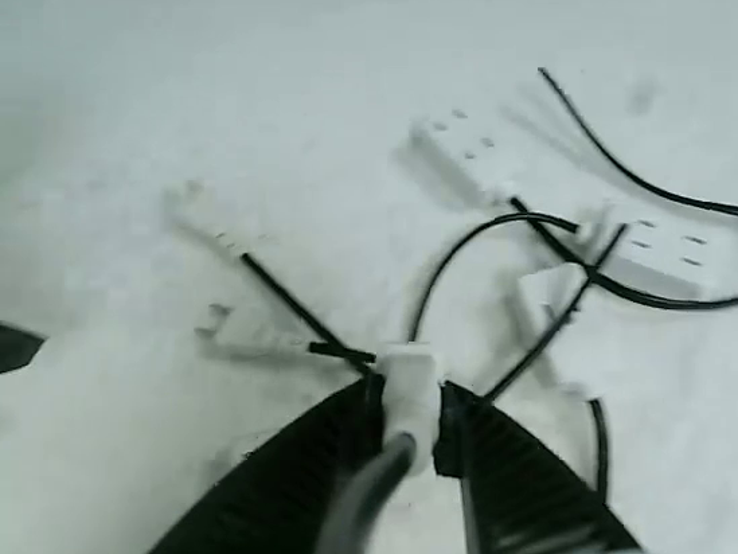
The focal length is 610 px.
1. Report the depth value at the small white plug located at (239, 332). I need it in m. Just the number.
0.266
2. Could a parallel gripper set to 0.05 metres close around the small white plug located at (239, 332)?
Yes.
3. How much jaw opening does the white socket block located at (461, 141) require, in m? Just the number.
0.035
4. How long does the small white plug located at (239, 332) measure from end to end, in m? Just the number.
0.049
5. Please, the length of the white socket block located at (461, 141), in m? Just the number.
0.054
6. i need the depth for the white socket block located at (461, 141)
I need it in m. Just the number.
0.294
